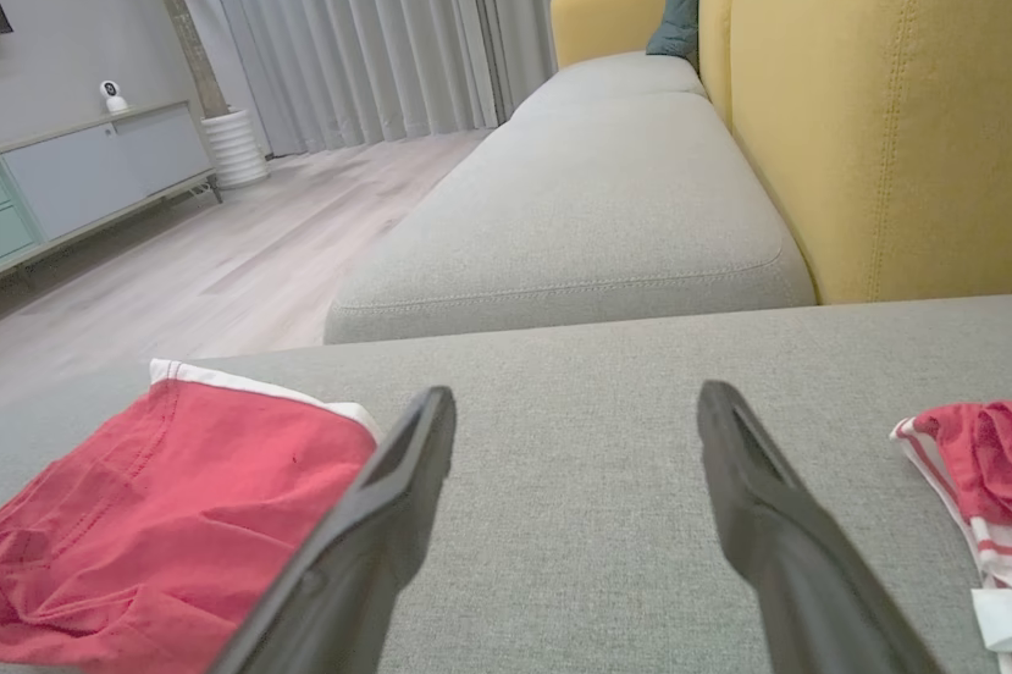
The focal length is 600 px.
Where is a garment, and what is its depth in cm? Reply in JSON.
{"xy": [109, 579], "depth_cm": 23.2}
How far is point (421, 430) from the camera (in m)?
0.094
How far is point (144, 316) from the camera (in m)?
1.743
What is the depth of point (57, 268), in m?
2.370
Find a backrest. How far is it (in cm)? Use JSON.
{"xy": [1010, 23], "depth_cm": 41.5}
